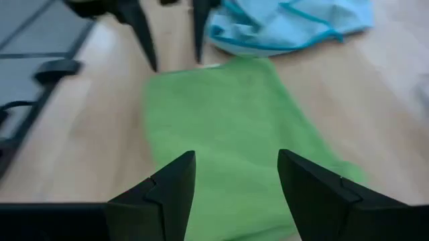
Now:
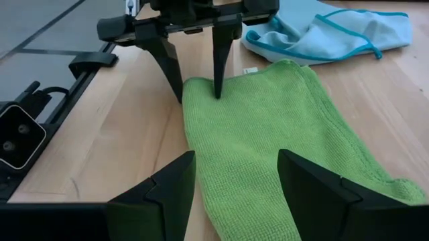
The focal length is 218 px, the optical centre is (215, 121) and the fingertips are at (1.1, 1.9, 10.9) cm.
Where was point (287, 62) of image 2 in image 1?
[249, 55]
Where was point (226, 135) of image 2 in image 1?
[187, 135]
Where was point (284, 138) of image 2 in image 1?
[245, 134]
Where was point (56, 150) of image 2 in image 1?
[20, 166]
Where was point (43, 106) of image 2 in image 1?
[1, 124]
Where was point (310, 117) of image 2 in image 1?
[269, 110]
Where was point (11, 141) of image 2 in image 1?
out of view
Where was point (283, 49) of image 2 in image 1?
[246, 42]
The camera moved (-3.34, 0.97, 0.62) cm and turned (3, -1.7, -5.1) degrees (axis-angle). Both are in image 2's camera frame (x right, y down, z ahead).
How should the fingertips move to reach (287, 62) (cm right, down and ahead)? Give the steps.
In image 1: (249, 55)
Lens distortion: small
With the camera's turn undone = (249, 55) rotated by (-3, 1.7, 5.1) degrees = (260, 70)
Disparity in x = 260 - 287 = -27 px
Pixels from centre = 260 - 215 = 45 px
Depth = (focal length · move right - pixels from centre · move ahead) / disparity = (218 · (-3.34) - 45 · 0.62) / (-27) = (-728.12 - 27.9) / (-27) = -756.02 / (-27) = 28.0 cm
Right of the camera ≈ 9.4 cm
Down from the camera ≈ -7.6 cm
From the fingertips = (right, down, depth) - fingertips = (9.4, -7.6, 28.0) - (1.1, 1.9, 10.9) = (8.3, -9.5, 17.1) cm
If I closed now, would that point be between the fingertips? no
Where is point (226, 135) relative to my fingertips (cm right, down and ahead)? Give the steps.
In image 1: (187, 135)
Lens distortion: small
With the camera's turn undone = (187, 135) rotated by (-3, 1.7, 5.1) degrees = (192, 144)
Disparity in x = 192 - 226 = -34 px
Pixels from centre = 192 - 215 = -23 px
Depth = (focal length · move right - pixels from centre · move ahead) / disparity = (218 · (-3.34) - (-23) · 0.62) / (-34) = (-728.12 - (-14.26)) / (-34) = -713.86 / (-34) = 21.0 cm
Right of the camera = (x - centre x) · depth / focal length = (226 - 215) · 21.0 / 218 = 1.1 cm
Down from the camera = (y - centre y) · depth / focal length = (135 - 121) · 21.0 / 218 = 1.3 cm
From the fingertips = (right, down, depth) - fingertips = (1.1, 1.3, 21.0) - (1.1, 1.9, 10.9) = (0.0, -0.6, 10.1) cm
If I closed now, would that point be between the fingertips? no
